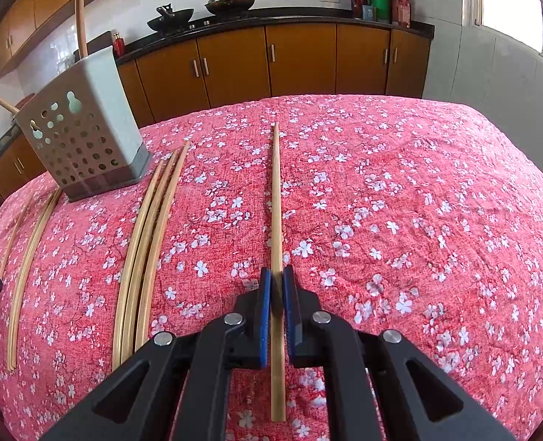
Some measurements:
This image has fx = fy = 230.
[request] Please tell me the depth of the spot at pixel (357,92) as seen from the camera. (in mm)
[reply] 1253 mm
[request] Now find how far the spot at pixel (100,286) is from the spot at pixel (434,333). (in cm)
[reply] 22.3 cm
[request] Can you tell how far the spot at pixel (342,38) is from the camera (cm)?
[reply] 96.3 cm
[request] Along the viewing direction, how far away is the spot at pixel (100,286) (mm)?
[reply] 130 mm
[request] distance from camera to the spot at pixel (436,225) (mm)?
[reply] 138 mm
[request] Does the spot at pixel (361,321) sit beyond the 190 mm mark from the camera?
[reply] No
